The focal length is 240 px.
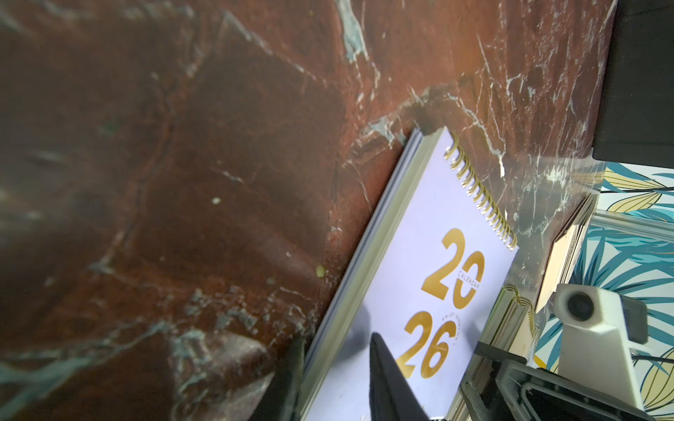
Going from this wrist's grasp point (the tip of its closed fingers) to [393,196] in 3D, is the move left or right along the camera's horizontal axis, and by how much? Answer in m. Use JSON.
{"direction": "right", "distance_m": 0.024}

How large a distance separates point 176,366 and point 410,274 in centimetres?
9.1

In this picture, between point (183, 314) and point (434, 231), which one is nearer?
point (183, 314)

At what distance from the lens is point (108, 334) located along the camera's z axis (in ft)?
0.188

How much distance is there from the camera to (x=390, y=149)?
0.100m

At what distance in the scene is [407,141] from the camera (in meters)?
0.105

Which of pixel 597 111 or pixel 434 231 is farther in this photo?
pixel 597 111

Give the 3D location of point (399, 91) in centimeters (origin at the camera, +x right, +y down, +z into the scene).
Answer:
(2.6, -4.5, 9.5)

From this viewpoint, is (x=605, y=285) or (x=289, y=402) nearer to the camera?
(x=289, y=402)

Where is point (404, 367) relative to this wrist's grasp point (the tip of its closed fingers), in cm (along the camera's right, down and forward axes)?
(3.7, 3.0, 3.3)

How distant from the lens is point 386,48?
86 mm

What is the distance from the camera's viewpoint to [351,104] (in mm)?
83

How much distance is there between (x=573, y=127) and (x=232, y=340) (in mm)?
391

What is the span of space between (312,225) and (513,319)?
25.5 centimetres

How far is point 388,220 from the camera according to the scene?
97mm

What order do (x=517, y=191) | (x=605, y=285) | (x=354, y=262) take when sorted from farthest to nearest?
(x=605, y=285), (x=517, y=191), (x=354, y=262)

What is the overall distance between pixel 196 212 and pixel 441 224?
103mm

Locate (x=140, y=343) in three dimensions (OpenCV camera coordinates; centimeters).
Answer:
(-5.1, 3.3, 6.2)

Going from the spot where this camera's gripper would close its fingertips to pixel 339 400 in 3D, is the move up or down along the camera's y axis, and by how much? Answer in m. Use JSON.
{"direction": "down", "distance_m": 0.024}

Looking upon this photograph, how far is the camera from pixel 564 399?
0.136 meters

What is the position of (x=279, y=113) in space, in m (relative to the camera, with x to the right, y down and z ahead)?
(-0.017, -0.026, 0.069)

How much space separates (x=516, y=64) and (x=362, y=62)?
0.438 ft

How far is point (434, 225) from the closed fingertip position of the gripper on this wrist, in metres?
0.065

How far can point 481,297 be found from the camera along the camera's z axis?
6.93 inches

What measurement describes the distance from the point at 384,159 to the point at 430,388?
157 millimetres

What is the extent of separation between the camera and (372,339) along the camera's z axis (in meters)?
0.089

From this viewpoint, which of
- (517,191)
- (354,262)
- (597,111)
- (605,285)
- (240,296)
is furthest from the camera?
(605,285)
